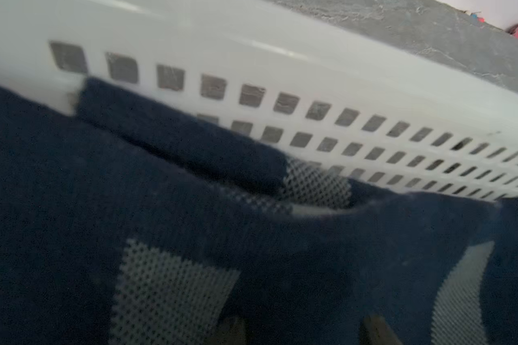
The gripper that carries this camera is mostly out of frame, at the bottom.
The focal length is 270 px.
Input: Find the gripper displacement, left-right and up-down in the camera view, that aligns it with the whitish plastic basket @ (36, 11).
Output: Shift 5.3 centimeters to the left and 9.1 centimeters up.
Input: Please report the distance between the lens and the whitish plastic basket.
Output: I'd say 5.6 centimeters.
